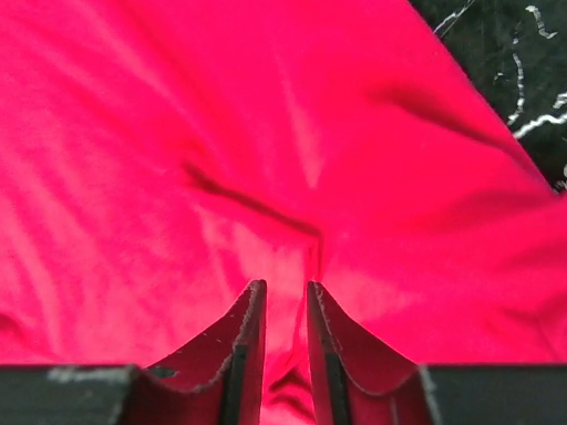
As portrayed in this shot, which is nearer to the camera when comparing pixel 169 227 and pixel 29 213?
pixel 169 227

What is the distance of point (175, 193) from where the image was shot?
0.209 metres

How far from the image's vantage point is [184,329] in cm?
23.3

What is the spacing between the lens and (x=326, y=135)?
17.1cm

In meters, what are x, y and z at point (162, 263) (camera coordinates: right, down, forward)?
(-0.063, 0.027, 0.225)

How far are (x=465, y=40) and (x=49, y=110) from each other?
191 mm

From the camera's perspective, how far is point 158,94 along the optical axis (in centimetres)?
19.1

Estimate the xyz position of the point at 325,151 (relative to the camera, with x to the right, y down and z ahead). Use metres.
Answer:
(0.016, -0.024, 0.172)

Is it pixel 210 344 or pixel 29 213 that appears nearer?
pixel 210 344

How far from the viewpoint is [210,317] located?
0.743 feet

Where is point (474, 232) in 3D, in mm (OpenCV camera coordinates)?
(73, 8, 163)

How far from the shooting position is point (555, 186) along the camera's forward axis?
0.160m

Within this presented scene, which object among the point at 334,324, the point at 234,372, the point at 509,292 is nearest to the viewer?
the point at 234,372

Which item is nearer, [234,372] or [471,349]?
[234,372]

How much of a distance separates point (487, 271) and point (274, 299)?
3.83 inches

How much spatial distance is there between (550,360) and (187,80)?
0.599 ft

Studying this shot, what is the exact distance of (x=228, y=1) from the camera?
17.2cm

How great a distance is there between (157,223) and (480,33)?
0.162 meters

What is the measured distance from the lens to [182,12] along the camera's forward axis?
17.8cm

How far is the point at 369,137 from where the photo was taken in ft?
0.547

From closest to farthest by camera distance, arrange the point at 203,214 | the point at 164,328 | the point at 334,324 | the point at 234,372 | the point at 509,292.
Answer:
1. the point at 234,372
2. the point at 334,324
3. the point at 509,292
4. the point at 203,214
5. the point at 164,328

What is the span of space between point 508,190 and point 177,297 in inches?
6.47
